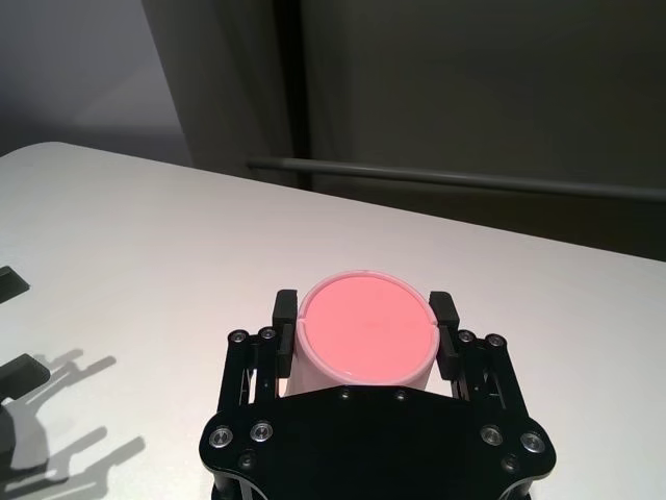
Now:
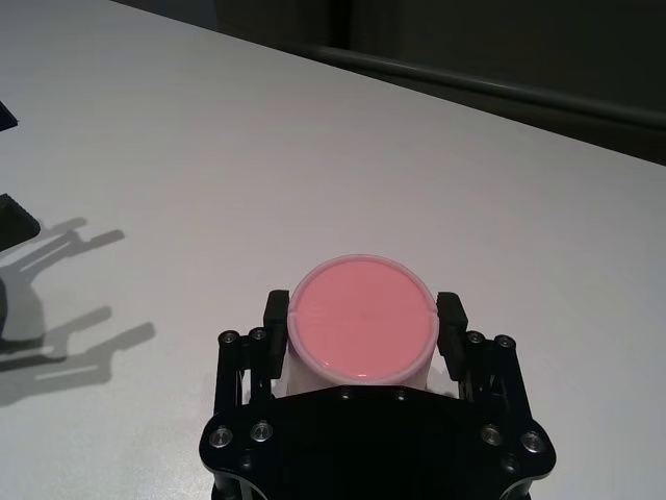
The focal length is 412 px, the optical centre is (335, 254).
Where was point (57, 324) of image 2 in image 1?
[59, 448]
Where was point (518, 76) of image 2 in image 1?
[460, 161]
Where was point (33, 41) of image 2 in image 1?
[35, 194]
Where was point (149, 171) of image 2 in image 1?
[135, 300]
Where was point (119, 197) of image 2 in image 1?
[110, 326]
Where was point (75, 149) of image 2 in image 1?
[72, 287]
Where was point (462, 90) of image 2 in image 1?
[409, 182]
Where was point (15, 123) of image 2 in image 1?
[27, 287]
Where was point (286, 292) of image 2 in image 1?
moved
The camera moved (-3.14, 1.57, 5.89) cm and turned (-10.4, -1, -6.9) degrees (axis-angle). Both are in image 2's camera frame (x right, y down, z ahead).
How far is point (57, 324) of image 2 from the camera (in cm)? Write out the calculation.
Match in image 1: (59, 448)
Lens distortion: small
With the camera's turn undone = (59, 448) rotated by (10.4, 1, 6.9) degrees = (69, 331)
Disparity in x = 69 − 57 = 12 px
Pixels from centre = 69 − 335 = -266 px
Depth = (focal length × move right − pixels from centre × move ahead) / disparity = (412 × (-3.14) − (-266) × 5.89) / 12 = (-1293.68 − (-1566.74)) / 12 = 273.06 / 12 = 22.8 cm
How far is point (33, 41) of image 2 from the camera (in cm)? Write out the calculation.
Match in image 1: (35, 194)
Lens distortion: small
With the camera's turn undone = (35, 194) rotated by (10.4, 1, 6.9) degrees = (45, 79)
Disparity in y = 79 − 41 = 38 px
Pixels from centre = 79 − 254 = -175 px
Depth = (focal length × move down − pixels from centre × move ahead) / disparity = (412 × 1.57 − (-175) × 5.89) / 38 = (646.84 − (-1030.75)) / 38 = 1677.59 / 38 = 44.1 cm
